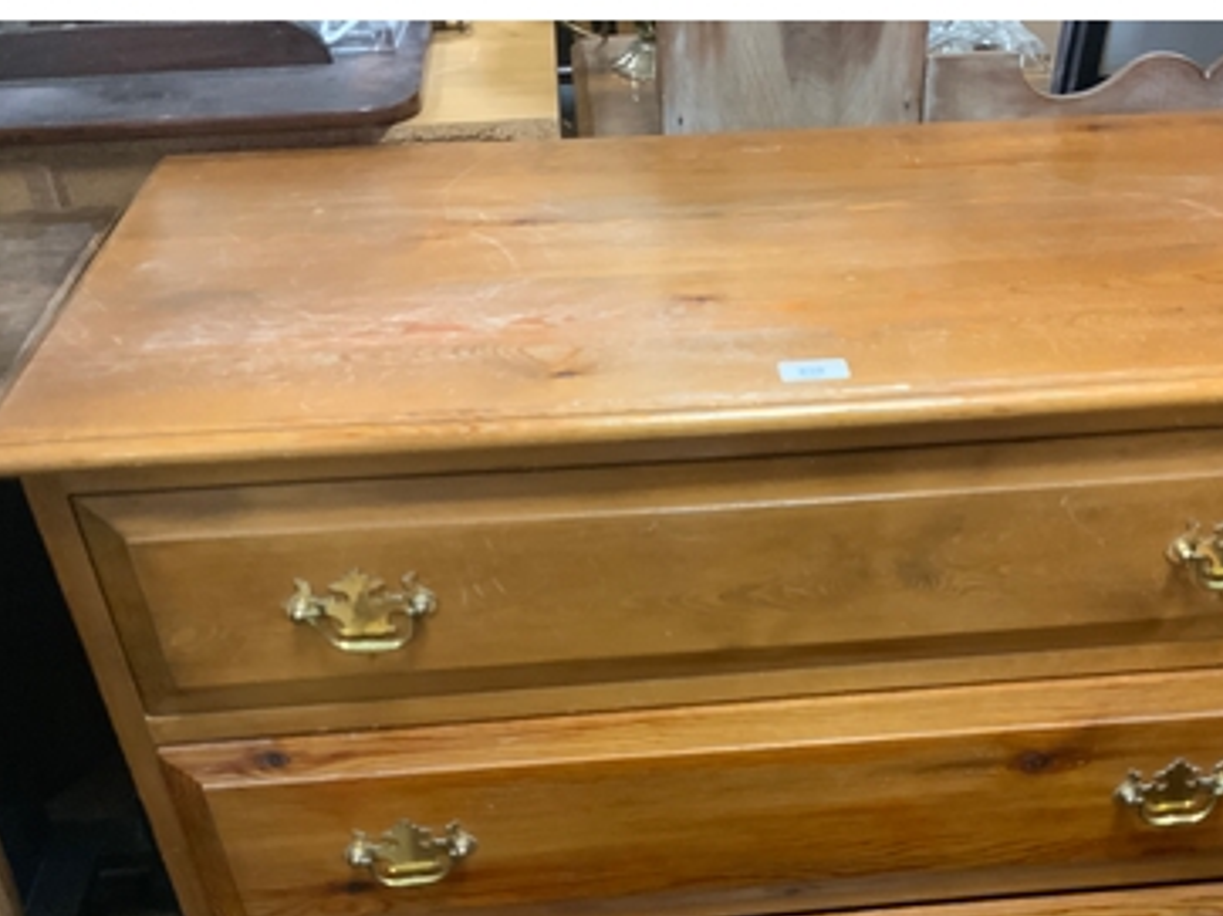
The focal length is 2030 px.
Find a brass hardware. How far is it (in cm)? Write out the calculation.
Location: (363, 613)
Opposite edges: (285, 610), (430, 610)
Span in pixels = 430 − 285 = 145 px
Real span ≈ 8.7 cm
Distance from the camera = focal length × real span ÷ span in pixels = 2030 × 8.7 ÷ 145 = 121.8 cm
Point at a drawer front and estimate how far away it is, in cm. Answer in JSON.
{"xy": [768, 566], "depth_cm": 124.0}
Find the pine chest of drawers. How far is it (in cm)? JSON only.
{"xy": [755, 620], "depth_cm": 126.1}
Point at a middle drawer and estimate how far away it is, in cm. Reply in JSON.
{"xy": [782, 809], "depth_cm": 135.6}
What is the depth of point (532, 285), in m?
1.28
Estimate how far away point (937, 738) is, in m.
1.33
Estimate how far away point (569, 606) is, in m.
1.24
